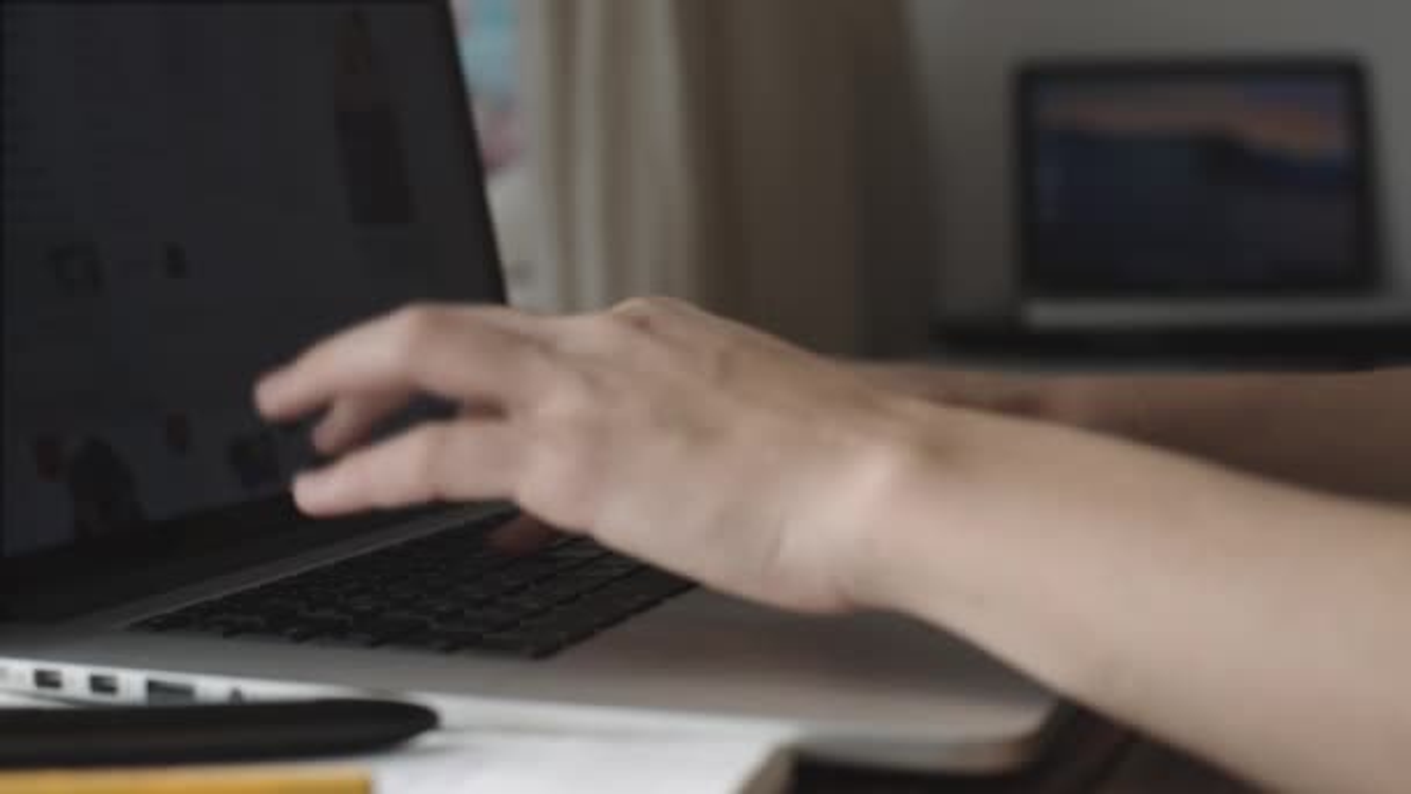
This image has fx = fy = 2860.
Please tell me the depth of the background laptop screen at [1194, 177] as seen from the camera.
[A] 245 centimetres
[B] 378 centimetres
[A]
